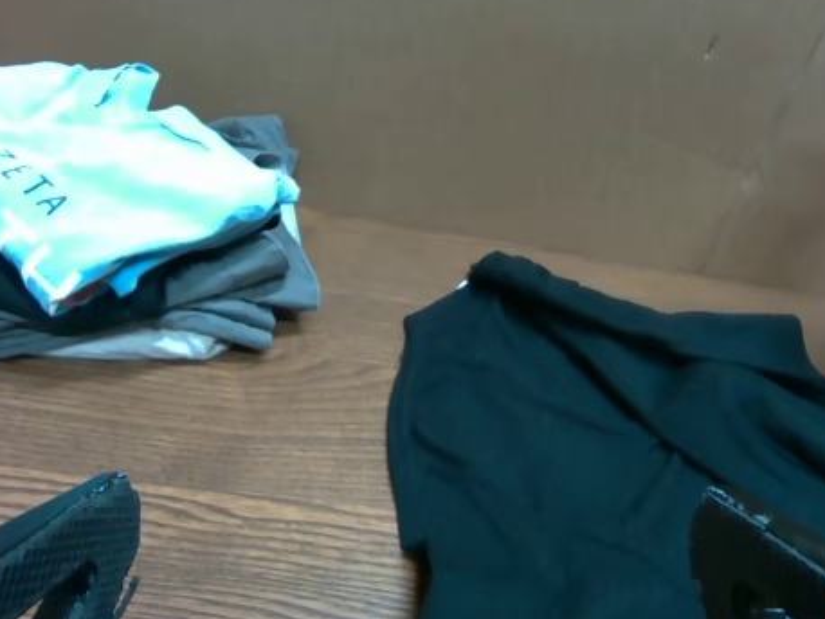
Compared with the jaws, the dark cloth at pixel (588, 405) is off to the right.
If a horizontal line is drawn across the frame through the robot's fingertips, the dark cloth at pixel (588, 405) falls above it.
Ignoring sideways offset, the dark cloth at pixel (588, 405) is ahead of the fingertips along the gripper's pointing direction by 25.8 cm.
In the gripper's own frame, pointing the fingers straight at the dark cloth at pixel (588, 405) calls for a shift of 11.4 cm to the right and 16.9 cm down.
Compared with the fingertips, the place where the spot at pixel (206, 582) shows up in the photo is lower.
